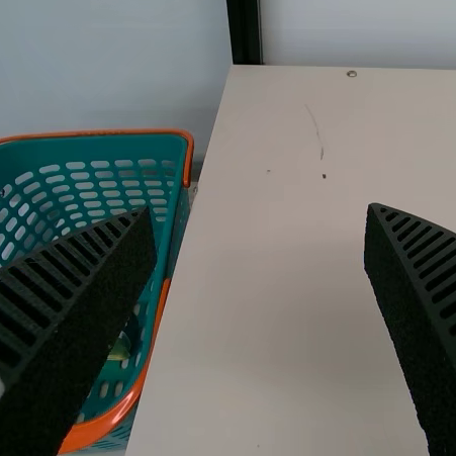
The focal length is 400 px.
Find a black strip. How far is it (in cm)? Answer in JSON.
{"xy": [245, 35], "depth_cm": 53.2}
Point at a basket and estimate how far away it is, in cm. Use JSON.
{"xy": [31, 187], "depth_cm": 54.7}
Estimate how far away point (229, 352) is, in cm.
28.8
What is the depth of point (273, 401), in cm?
26.6
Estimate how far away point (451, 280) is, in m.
0.092
